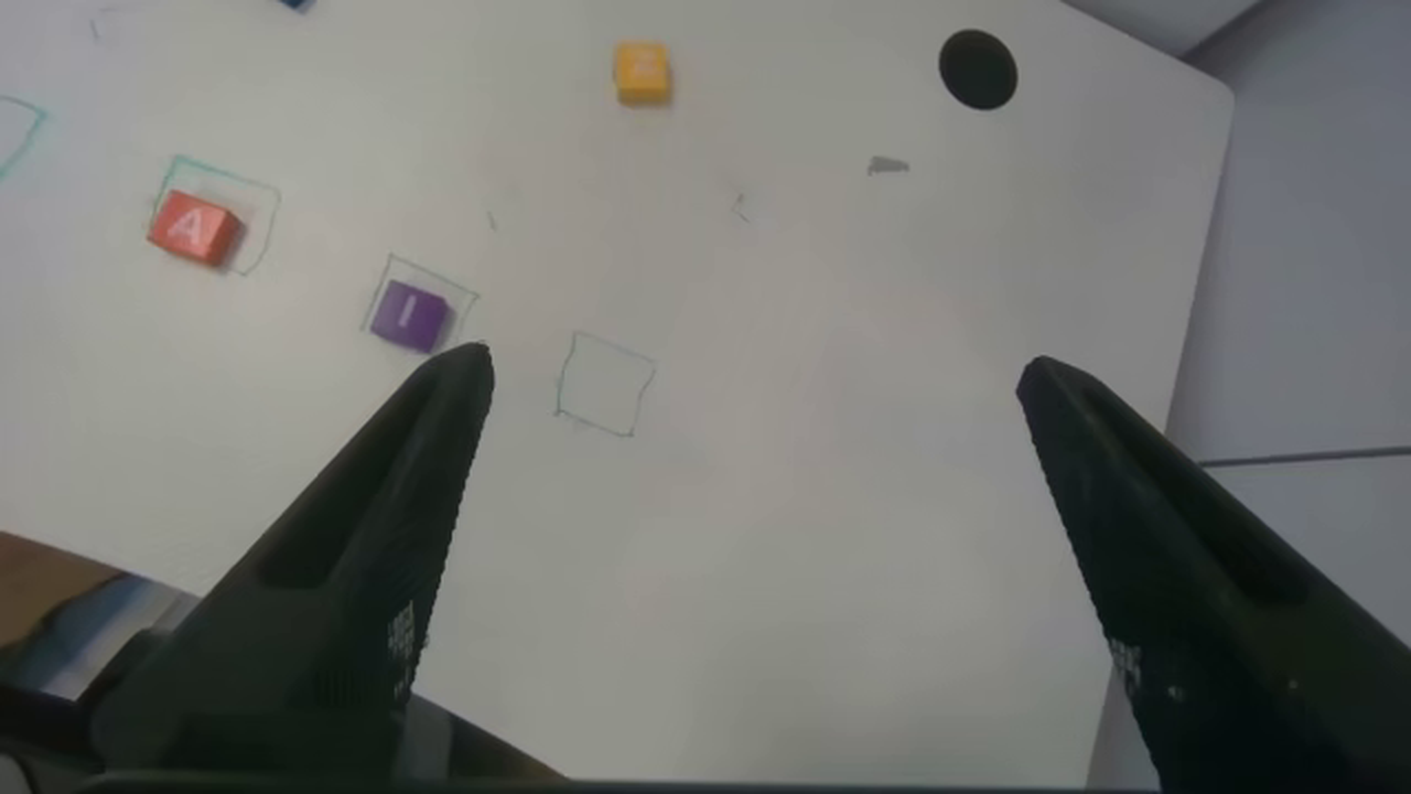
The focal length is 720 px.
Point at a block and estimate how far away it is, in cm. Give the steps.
Location: (192, 228)
Edges: (183, 257), (205, 202)
Apparent span = sqrt((205 - 183)^2 + (257 - 202)^2) = 59 px
Physical span ≈ 3.1 cm
Distance from the camera = focal length * physical span / apparent span = 720 * 3.1 / 59 = 37.8 cm
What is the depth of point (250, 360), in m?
0.38
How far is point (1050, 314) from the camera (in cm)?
47.4
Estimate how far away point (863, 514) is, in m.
0.43
